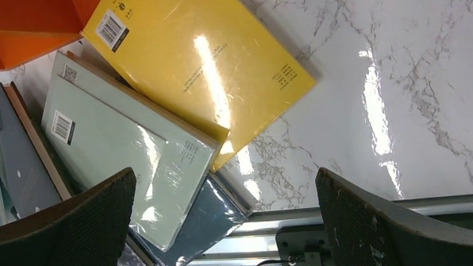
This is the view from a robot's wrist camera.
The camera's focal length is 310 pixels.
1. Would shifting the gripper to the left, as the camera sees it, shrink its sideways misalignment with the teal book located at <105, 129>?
yes
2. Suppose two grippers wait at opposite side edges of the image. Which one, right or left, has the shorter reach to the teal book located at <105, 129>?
left
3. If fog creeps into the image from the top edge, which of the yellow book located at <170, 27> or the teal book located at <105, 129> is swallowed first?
the yellow book
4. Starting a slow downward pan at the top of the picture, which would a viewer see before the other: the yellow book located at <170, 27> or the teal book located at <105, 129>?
the yellow book
